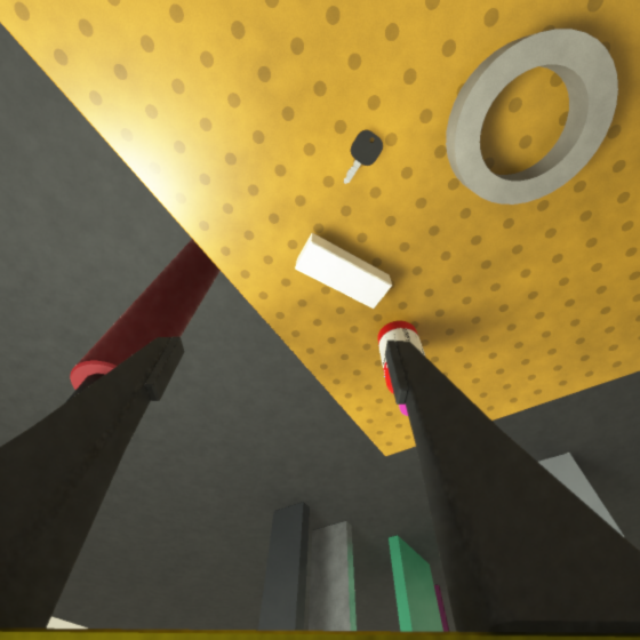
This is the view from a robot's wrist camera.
Is the spot at <189, 489> at a shallower depth than the block at <343, 271>? True or false? -> False.
Depth reading at the key at <364, 151>? -> Roughly 28.3 centimeters.
Find the real distance, not the image one, between the block at <343, 271> and the key at <364, 151>. -> Roughly 10.4 centimeters.
